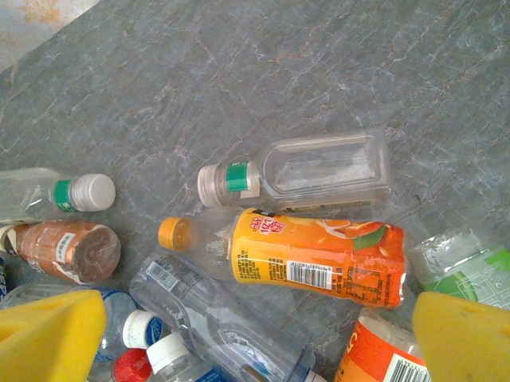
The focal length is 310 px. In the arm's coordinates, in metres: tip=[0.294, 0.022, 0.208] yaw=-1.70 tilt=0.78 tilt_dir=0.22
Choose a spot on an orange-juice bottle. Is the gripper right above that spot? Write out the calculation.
Orange-juice bottle: pixel (346, 259)
Where the gripper would land: (321, 287)
Offset right in the image ≈ 0.019 m
Offset up in the image ≈ 0.020 m
Image right, in the arm's axes = (cos(yaw), sin(yaw)) = (cos(-1.70), sin(-1.70)) = (-0.129, -0.992)
Image up, in the arm's axes = (-sin(yaw), cos(yaw)) = (0.992, -0.129)
Move = offset right * image right + offset up * image up = 0.019 * (-0.129, -0.992) + 0.020 * (0.992, -0.129) = (0.017, -0.021) m
Target = tip + move = (0.294, 0.022) + (0.017, -0.021) = (0.311, 0.001) m
Distance to move = sqrt(0.017^2 + (-0.021)^2) = 0.027 m
Lined up (within 0.02 m)? 0.027 >= 0.02, so no
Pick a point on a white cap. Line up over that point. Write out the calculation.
White cap: pixel (170, 348)
Where the gripper would land: (321, 287)
Offset right in the image ≈ -0.129 m
Offset up in the image ≈ -0.051 m
Image right, in the arm's axes = (cos(yaw), sin(yaw)) = (cos(-1.70), sin(-1.70)) = (-0.129, -0.992)
Image up, in the arm's axes = (-sin(yaw), cos(yaw)) = (0.992, -0.129)
Move = offset right * image right + offset up * image up = -0.129 * (-0.129, -0.992) + (-0.051) * (0.992, -0.129) = (-0.034, 0.135) m
Target = tip + move = (0.294, 0.022) + (-0.034, 0.135) = (0.260, 0.157) m
Distance to move = sqrt((-0.034)^2 + 0.135^2) = 0.139 m
Lined up to begin with (within 0.02 m)? 0.139 >= 0.02, so no
